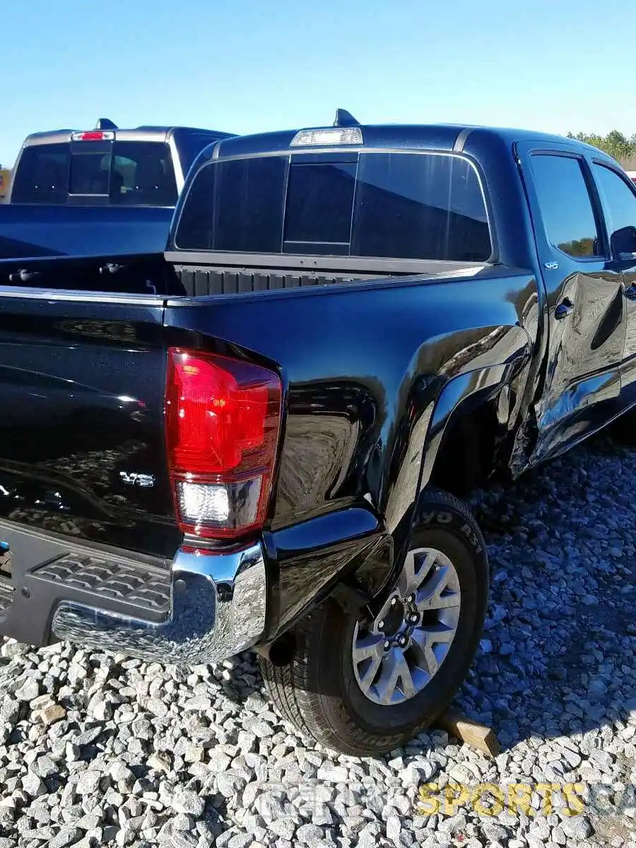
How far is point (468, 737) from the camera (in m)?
2.846
